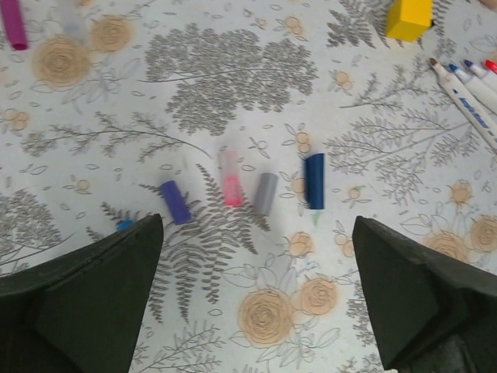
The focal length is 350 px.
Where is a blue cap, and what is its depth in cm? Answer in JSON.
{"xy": [172, 197], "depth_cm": 24.3}
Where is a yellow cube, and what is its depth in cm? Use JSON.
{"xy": [410, 13], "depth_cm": 26.7}
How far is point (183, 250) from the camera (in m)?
0.247
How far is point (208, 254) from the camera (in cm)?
24.9
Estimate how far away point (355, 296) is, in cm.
25.8
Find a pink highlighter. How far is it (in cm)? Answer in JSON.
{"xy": [232, 188], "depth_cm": 24.8}
